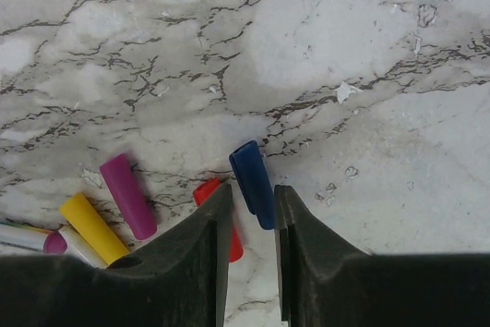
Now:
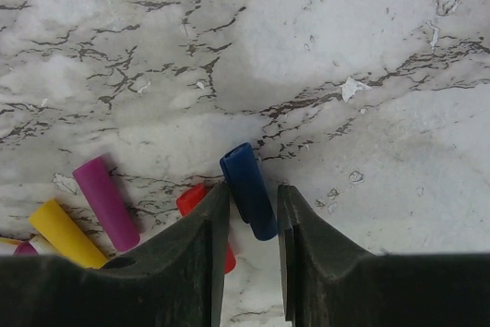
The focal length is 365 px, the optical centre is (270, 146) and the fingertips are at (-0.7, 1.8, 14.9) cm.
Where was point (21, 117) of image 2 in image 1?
[56, 119]
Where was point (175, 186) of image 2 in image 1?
[189, 180]
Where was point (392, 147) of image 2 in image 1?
[383, 144]
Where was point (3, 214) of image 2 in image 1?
[36, 206]
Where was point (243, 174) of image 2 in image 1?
[249, 170]
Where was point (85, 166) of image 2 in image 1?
[110, 162]
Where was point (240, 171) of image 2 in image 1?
[247, 166]
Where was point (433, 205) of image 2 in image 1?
[423, 198]
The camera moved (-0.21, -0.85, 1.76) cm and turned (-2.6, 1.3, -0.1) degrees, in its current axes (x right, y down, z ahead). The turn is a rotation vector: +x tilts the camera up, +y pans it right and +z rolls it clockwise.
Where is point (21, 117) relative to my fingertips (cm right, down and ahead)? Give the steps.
Match in image 1: (56, 119)
Lens distortion: small
Without the rotation = (56, 119) rotated by (2.6, -1.3, 0.1) degrees = (44, 101)
Parallax in x = 44 - 21 = 23 px
Pixels from centre = 44 - 270 = -226 px
Depth = (focal length * move right - pixels from centre * move ahead) / parallax = (365 * (-0.21) - (-226) * 1.76) / 23 = (-76.65 - (-397.76)) / 23 = 321.11 / 23 = 14.0 cm
Right of the camera = (x - centre x) * depth / focal length = (21 - 270) * 14.0 / 365 = -9.6 cm
Down from the camera = (y - centre y) * depth / focal length = (117 - 146) * 14.0 / 365 = -1.1 cm
Offset = (right, down, depth) - fingertips = (-9.6, -1.1, 14.0) - (-0.7, 1.8, 14.9) = (-8.9, -2.9, -0.9) cm
Between the fingers? no
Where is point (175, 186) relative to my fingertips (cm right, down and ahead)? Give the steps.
Match in image 1: (189, 180)
Lens distortion: small
Without the rotation = (189, 180) rotated by (2.6, -1.3, 0.1) degrees = (180, 163)
Parallax in y = 163 - 186 = -23 px
Pixels from centre = 163 - 146 = 17 px
Depth = (focal length * move down - pixels from centre * move ahead) / parallax = (365 * (-0.85) - 17 * 1.76) / (-23) = (-310.25 - 29.92) / (-23) = -340.17 / (-23) = 14.8 cm
Right of the camera = (x - centre x) * depth / focal length = (175 - 270) * 14.8 / 365 = -3.9 cm
Down from the camera = (y - centre y) * depth / focal length = (186 - 146) * 14.8 / 365 = 1.6 cm
Offset = (right, down, depth) - fingertips = (-3.9, 1.6, 14.8) - (-0.7, 1.8, 14.9) = (-3.2, -0.2, -0.1) cm
Between the fingers? maybe
